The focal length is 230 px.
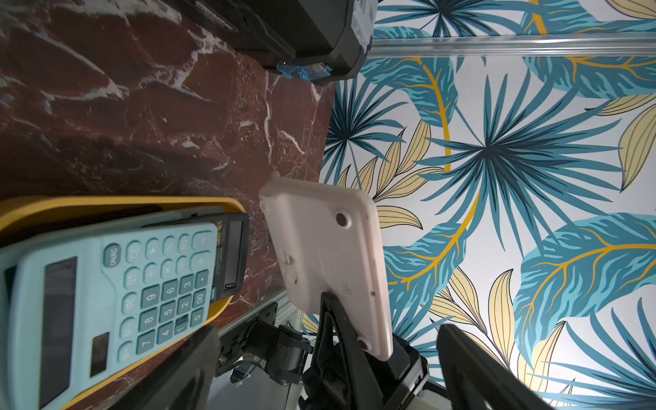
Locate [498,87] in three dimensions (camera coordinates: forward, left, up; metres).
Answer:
(0.634, -0.473, 0.302)

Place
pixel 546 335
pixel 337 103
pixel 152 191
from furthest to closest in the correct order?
pixel 337 103
pixel 546 335
pixel 152 191

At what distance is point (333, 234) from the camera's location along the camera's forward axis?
0.145 m

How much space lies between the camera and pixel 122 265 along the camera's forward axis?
187 millimetres

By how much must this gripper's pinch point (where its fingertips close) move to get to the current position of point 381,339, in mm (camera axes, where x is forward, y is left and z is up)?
(59, -36, -35)

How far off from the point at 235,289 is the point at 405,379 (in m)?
0.262

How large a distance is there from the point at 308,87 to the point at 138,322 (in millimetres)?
530

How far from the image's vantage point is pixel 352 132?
777 mm

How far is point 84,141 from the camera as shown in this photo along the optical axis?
0.704ft

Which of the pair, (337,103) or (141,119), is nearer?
(141,119)

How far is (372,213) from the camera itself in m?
0.124

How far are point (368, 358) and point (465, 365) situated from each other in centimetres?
13.3

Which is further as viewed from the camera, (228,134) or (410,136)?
(410,136)

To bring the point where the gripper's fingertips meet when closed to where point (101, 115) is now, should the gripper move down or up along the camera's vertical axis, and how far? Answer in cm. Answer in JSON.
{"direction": "up", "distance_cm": 13.1}

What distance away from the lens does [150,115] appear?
261 mm

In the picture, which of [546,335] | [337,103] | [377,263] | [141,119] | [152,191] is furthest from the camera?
[337,103]

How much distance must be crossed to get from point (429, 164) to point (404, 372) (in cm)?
61.6

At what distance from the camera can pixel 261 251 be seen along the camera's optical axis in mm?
519

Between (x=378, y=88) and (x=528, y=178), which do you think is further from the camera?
(x=378, y=88)

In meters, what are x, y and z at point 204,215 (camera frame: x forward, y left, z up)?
(0.282, 0.152, -0.013)

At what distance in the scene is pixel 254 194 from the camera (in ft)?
1.506

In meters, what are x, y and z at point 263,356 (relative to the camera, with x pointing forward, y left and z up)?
(0.483, 0.135, -0.301)

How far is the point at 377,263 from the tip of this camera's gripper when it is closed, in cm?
5.1

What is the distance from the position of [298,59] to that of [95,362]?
356 millimetres

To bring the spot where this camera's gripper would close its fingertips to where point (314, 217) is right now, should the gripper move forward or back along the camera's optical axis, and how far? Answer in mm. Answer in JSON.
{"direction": "forward", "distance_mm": 58}

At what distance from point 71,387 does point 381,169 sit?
71.4 centimetres

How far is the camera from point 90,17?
0.203m
